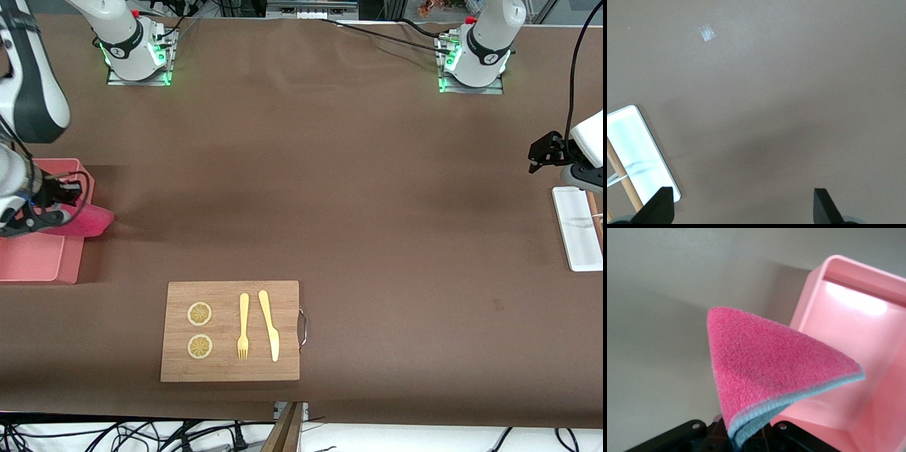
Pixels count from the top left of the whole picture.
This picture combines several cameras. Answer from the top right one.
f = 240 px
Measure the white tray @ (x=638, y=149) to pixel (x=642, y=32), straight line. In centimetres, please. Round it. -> About 26 centimetres.
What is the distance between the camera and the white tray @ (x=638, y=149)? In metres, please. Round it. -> About 0.54 metres.
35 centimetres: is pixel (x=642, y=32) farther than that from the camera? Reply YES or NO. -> YES.
